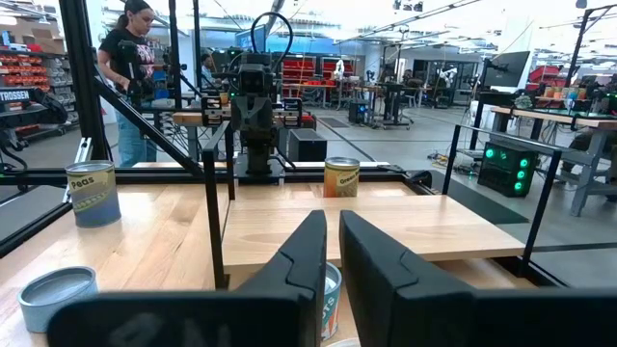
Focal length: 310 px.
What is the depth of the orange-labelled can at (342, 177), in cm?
57.4
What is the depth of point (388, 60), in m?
5.14
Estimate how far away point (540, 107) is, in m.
3.27
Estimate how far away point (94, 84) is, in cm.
62.6
